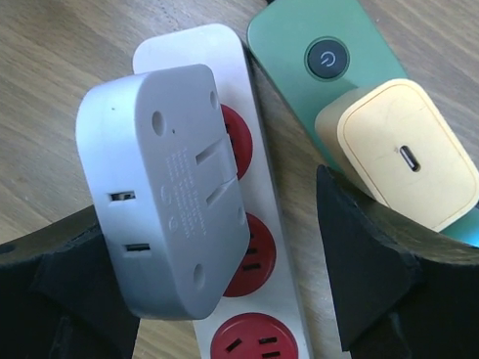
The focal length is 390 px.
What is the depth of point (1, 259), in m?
0.066
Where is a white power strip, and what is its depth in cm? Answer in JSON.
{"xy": [210, 45], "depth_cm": 15.4}
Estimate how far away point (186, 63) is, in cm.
15.5
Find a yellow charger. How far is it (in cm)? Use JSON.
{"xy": [386, 134], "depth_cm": 10.6}
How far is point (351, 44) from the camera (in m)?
0.152
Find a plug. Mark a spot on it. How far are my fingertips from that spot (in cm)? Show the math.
Where the fingertips would meet: pixel (239, 177), depth ≈ 14.9 cm
Plug: pixel (154, 146), depth ≈ 8.9 cm
Ahead = object depth − fingertip depth = 8.9 − 14.9 = -6.0 cm
Right of the fingertips ≈ -1.7 cm
Down from the fingertips ≈ -1.5 cm
Distance = √(ahead² + right² + down²) = √((-6.0)² + (-1.7)² + (-1.5)²) = 6.4 cm
